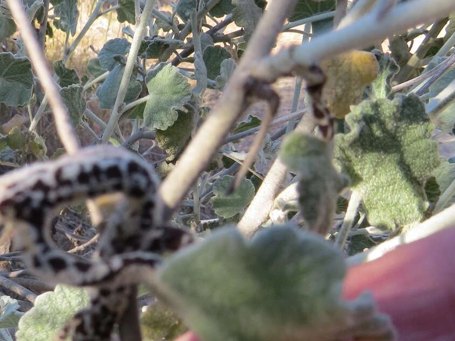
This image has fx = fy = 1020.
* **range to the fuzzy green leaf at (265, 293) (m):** 0.126
